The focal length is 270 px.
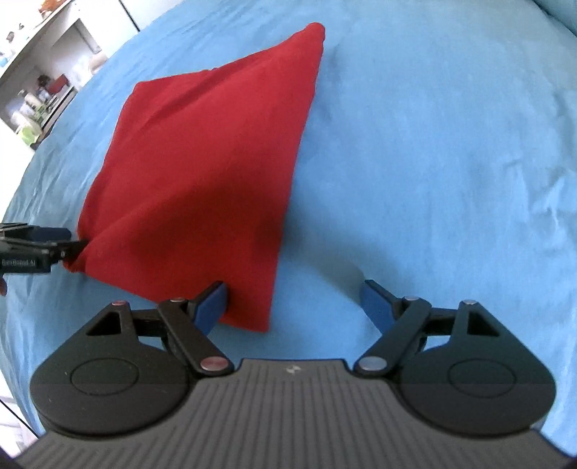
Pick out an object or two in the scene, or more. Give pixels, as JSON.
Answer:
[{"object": "garment", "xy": [202, 173]}]

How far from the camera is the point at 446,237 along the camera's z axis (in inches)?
6.34

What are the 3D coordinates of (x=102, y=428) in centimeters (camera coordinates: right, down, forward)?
(-3.8, 3.8, 3.2)

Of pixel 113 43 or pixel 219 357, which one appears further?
pixel 113 43

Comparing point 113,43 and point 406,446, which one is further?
point 113,43

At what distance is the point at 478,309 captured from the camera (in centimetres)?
7.6

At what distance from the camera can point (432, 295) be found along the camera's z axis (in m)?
0.15

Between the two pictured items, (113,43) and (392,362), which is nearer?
(392,362)

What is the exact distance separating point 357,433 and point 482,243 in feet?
0.55

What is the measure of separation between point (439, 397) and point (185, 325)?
0.240 ft

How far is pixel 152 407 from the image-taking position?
42 millimetres

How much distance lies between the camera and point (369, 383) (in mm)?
54

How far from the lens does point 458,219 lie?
0.536ft

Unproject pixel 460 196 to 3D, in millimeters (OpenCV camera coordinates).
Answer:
(121, -28, 168)

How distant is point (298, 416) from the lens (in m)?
0.04

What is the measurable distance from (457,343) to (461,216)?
133 millimetres

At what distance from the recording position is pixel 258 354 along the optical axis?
0.14 m

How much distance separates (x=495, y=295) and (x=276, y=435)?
6.70 inches
